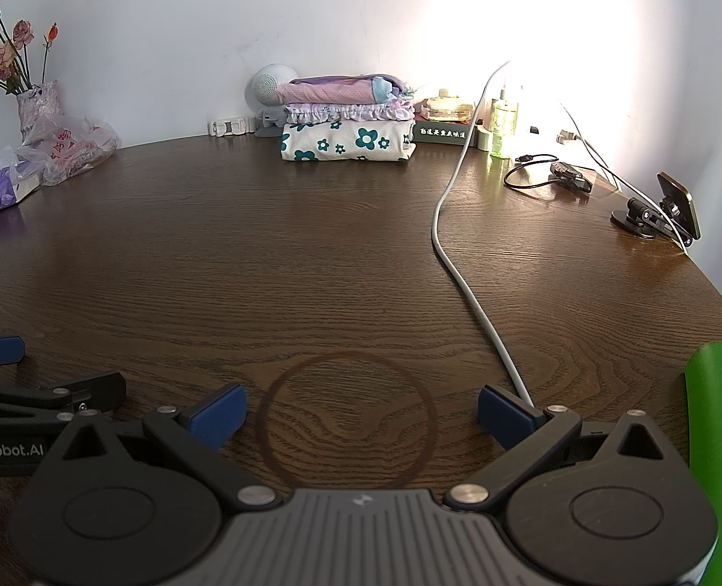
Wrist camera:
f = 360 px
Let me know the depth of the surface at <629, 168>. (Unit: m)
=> approx. 0.558 m
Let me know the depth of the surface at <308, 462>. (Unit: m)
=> approx. 0.133 m
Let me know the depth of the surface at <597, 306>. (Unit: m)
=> approx. 0.212 m
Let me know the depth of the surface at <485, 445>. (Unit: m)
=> approx. 0.138 m
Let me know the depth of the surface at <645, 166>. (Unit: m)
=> approx. 0.546 m
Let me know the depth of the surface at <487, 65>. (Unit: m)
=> approx. 0.516 m
